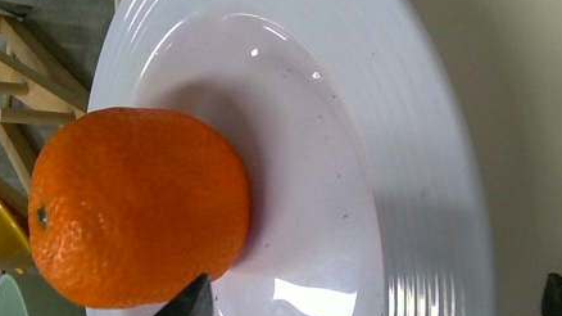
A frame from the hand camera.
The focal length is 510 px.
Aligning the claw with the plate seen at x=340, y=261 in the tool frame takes 0.3 cm to the left and 3.3 cm down.
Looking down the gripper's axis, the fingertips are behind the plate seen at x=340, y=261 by 4.7 cm.
